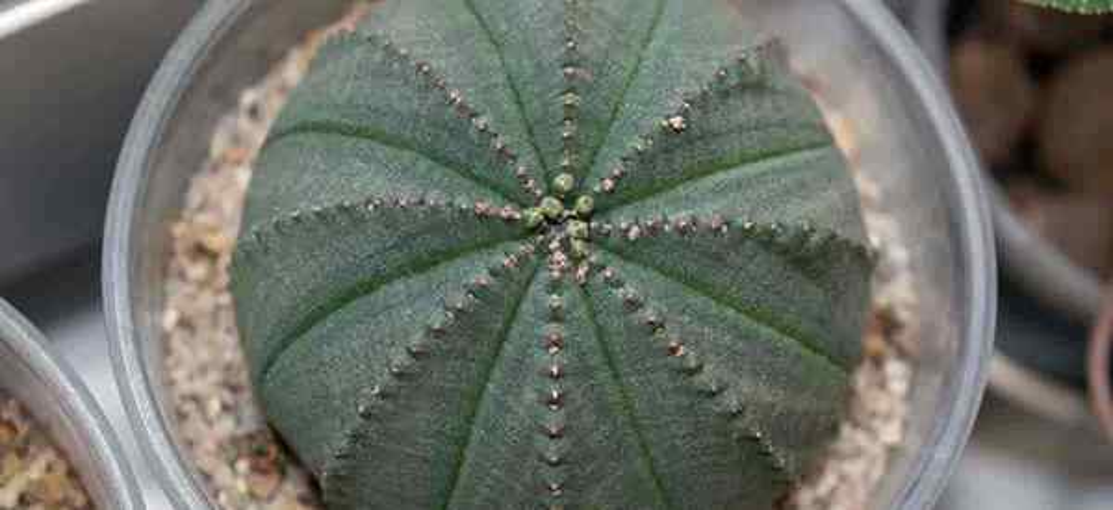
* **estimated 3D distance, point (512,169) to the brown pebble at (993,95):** 9.2 centimetres
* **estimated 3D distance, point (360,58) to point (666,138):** 3.2 centimetres
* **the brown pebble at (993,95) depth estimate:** 26.1 centimetres
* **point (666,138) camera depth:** 19.2 centimetres
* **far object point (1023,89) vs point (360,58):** point (1023,89)
